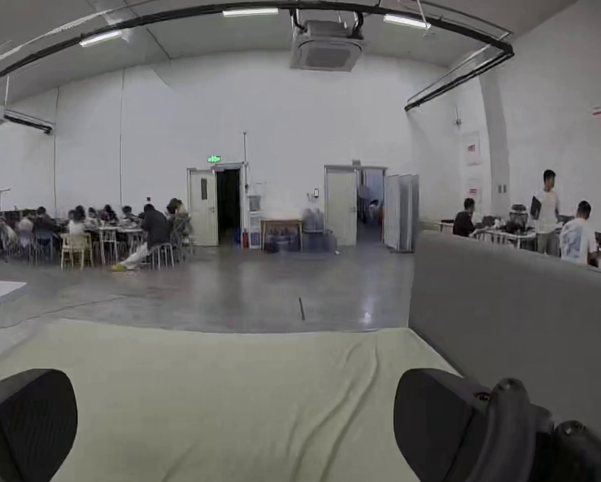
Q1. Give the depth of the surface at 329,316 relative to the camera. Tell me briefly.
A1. From where the picture was taken, the surface at 329,316 is about 117.5 in away.

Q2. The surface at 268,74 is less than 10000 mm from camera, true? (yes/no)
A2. Yes.

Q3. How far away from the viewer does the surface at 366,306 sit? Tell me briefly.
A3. The surface at 366,306 appears at a camera distance of 131.9 in.

